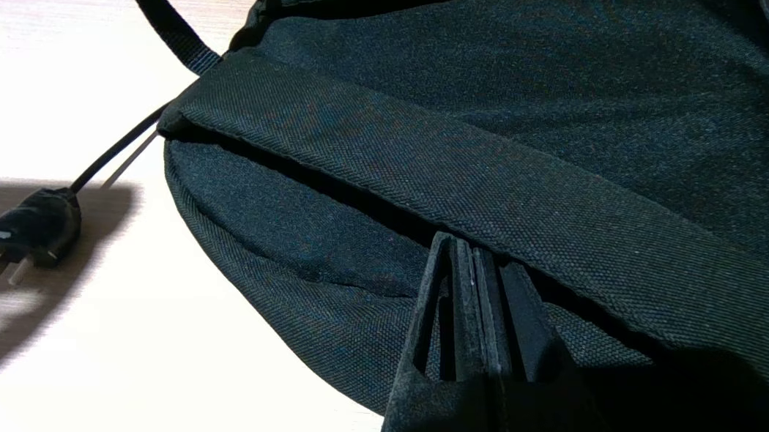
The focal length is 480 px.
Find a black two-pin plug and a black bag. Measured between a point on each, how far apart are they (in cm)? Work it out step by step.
Black two-pin plug: pixel (32, 235), depth ≈ 22.3 cm
Black bag: pixel (589, 127), depth ≈ 15.0 cm
Difference across the image ≈ 24.1 cm
Depth difference = 22.3 - 15.0 = 7.3 cm
Distance = sqrt(difference across the image^2 + depth difference^2) = sqrt(24.1^2 + 7.3^2) = 25.2 cm
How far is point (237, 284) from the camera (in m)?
0.139
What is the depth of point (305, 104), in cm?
13.9
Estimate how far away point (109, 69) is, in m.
0.313
